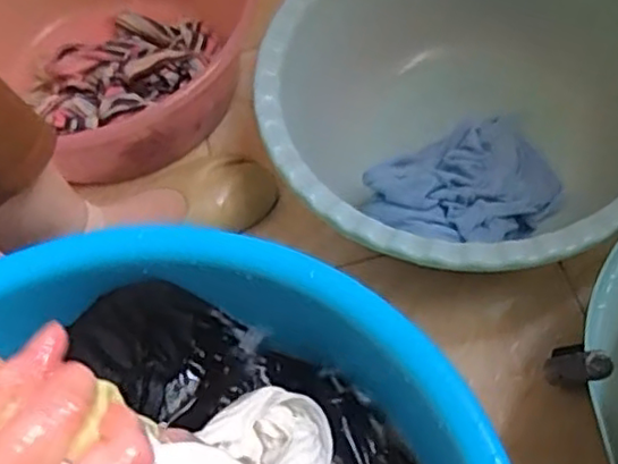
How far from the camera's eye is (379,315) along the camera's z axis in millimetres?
465

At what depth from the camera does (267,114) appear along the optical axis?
2.032ft

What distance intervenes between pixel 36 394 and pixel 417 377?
0.776 ft

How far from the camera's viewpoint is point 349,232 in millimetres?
554

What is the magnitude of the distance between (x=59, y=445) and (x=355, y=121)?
1.764ft

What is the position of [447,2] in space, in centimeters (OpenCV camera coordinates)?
(14.7, -24.3, 73.3)

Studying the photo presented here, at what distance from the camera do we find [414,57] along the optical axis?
0.755m

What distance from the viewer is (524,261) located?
521mm

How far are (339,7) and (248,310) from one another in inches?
14.13

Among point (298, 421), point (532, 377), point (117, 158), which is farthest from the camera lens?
point (117, 158)

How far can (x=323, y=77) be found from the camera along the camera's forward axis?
747 millimetres

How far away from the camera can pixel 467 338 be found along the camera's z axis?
63.1 centimetres

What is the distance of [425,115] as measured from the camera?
0.758 metres

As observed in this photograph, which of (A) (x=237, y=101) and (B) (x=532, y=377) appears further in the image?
(A) (x=237, y=101)

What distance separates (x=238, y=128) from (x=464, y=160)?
0.293 m

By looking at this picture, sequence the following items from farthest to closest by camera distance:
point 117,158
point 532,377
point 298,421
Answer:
point 117,158, point 532,377, point 298,421

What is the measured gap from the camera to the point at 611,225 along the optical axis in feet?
1.687

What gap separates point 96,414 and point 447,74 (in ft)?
1.879

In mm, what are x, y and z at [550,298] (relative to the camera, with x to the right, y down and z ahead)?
(220, 61, 623)

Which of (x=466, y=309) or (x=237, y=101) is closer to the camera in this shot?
(x=466, y=309)

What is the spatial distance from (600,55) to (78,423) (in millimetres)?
616

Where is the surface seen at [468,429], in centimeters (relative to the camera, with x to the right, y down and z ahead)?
(9.7, 11.9, 41.9)
